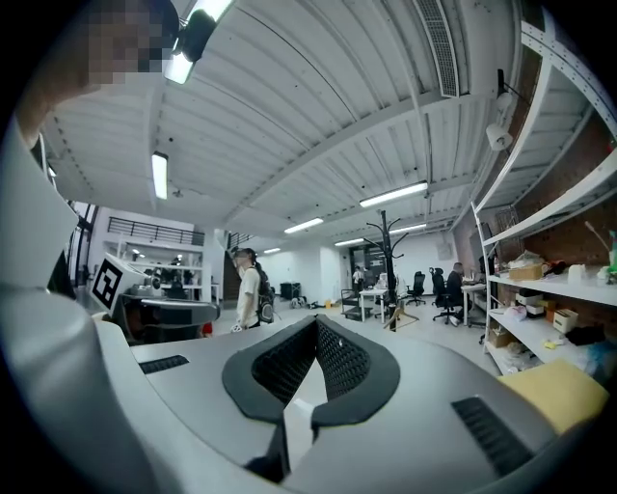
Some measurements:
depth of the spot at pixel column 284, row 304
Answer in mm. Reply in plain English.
From the lens, the spot at pixel column 284, row 304 is about 5634mm away.
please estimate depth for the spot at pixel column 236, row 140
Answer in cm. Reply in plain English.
The depth of the spot at pixel column 236, row 140 is 151.3cm.
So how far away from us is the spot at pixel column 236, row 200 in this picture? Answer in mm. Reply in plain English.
The distance between the lens and the spot at pixel column 236, row 200 is 2971mm.
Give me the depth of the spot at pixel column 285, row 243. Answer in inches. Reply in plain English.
The range from the camera to the spot at pixel column 285, row 243 is 249.5in.
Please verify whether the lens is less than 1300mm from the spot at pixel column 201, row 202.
nope
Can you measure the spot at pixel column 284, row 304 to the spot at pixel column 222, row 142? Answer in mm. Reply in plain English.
The straight-line distance between the spot at pixel column 284, row 304 and the spot at pixel column 222, row 142 is 5603mm.
